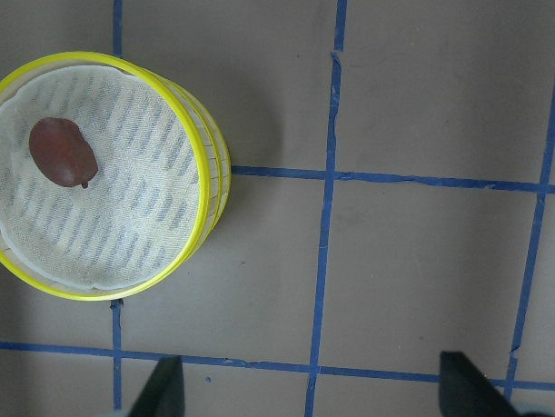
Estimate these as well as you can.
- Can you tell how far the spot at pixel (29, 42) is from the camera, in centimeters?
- approximately 46.5 cm
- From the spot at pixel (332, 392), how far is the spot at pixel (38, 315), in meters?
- approximately 0.372 m
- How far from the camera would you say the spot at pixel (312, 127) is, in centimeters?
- approximately 46.3 cm
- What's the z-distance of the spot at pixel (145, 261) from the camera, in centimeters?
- approximately 40.1 cm
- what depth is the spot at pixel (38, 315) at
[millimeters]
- approximately 515 mm
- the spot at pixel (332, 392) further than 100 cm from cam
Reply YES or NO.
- NO
